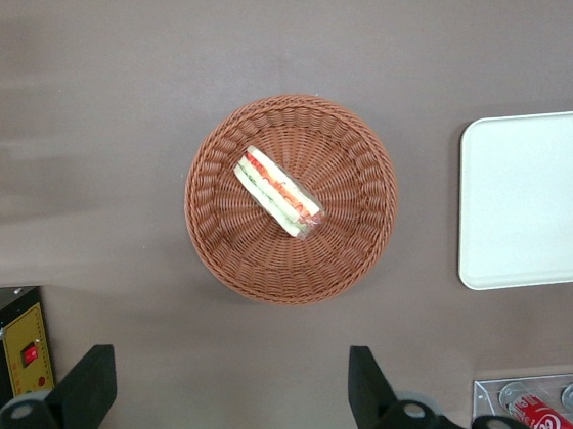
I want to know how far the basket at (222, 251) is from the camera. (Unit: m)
About 0.585 m
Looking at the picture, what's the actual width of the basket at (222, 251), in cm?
About 29.2 cm
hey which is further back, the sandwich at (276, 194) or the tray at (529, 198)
The tray
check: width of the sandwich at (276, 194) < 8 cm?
Yes
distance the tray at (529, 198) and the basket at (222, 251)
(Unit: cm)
About 47.7 cm
